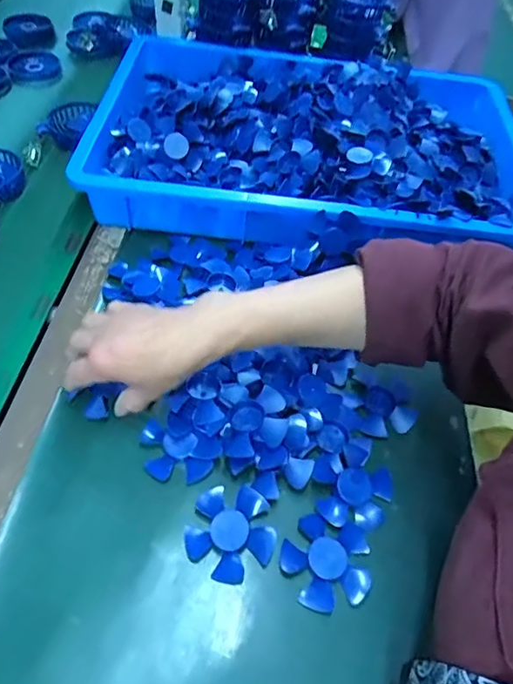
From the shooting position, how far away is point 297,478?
431 mm

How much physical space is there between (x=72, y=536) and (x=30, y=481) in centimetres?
6.1

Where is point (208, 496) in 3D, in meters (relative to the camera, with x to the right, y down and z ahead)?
(-0.039, 0.126, 0.406)

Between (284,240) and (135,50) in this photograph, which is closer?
(284,240)

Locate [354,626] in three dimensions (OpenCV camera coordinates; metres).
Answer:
(0.074, 0.216, 0.380)

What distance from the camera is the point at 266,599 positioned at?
15.36 inches

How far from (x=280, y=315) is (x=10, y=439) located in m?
0.270

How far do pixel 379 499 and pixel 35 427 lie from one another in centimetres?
31.7

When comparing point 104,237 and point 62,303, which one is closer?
point 62,303

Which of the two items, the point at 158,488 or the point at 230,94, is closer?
the point at 158,488

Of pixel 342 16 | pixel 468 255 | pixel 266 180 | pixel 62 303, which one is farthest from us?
pixel 342 16

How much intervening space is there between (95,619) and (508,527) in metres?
0.292

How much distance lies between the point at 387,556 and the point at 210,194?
1.334 feet

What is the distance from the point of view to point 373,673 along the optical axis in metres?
0.366

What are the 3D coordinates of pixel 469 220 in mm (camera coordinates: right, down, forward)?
(240, -136, 560)

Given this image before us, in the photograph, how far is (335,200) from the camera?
571mm

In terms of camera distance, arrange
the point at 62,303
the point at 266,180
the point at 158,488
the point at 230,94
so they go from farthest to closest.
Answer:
the point at 230,94 > the point at 266,180 > the point at 62,303 > the point at 158,488

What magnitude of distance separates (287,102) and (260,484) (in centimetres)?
56.5

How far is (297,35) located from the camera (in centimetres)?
78.9

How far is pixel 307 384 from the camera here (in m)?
0.475

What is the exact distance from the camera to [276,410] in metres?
0.444

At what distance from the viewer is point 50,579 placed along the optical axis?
0.378m

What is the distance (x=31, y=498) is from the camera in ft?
1.347
